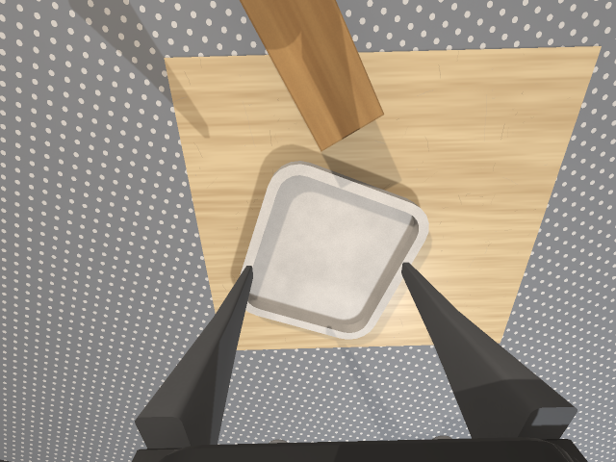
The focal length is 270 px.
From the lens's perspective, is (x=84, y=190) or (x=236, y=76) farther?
(x=84, y=190)

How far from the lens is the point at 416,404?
300 millimetres

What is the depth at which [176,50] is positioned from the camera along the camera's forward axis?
167 millimetres

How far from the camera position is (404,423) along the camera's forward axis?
0.313m

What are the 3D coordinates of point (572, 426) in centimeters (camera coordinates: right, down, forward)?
(30.8, 22.8, 31.9)

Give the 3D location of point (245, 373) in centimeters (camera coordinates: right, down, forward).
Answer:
(-6.3, 14.5, 27.8)

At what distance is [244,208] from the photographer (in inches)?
8.14

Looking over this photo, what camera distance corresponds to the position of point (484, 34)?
0.165 metres

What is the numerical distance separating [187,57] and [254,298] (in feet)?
0.591

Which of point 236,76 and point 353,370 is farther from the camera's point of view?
point 353,370

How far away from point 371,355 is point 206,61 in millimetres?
278

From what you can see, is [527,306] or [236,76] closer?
[236,76]

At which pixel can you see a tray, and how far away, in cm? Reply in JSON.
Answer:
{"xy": [329, 250], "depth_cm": 21.9}

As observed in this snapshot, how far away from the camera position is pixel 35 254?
0.221 meters

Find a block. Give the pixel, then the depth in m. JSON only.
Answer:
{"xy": [317, 64], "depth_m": 0.141}

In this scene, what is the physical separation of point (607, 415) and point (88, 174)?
56.9 centimetres

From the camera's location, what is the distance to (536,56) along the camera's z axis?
16.9 centimetres

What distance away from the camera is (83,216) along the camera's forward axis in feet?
0.684

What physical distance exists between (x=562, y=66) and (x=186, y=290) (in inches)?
12.32
